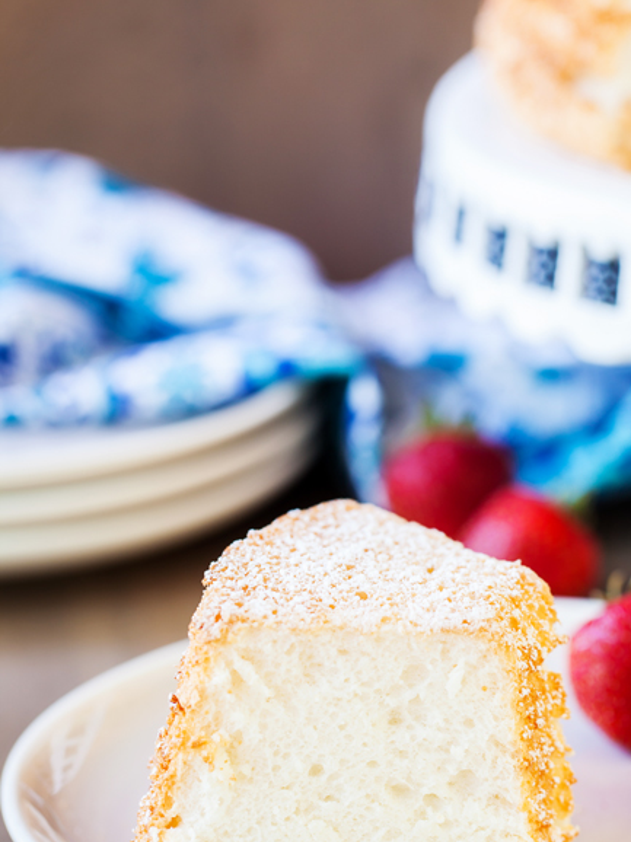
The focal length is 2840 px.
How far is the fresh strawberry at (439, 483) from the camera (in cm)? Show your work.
Edges: (384, 478), (509, 478)
Real span ≈ 4.0 cm
Span in the image = 509 − 384 = 125 px
Depth = focal length × real span ÷ span in the image = 2840 × 4.0 ÷ 125 = 90.9 cm
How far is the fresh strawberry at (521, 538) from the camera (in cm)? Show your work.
Edges: (474, 513), (597, 580)
Real span ≈ 4.3 cm
Span in the image = √((597 − 474)² + (580 − 513)²) = 140 px
Depth = focal length × real span ÷ span in the image = 2840 × 4.3 ÷ 140 = 87.2 cm
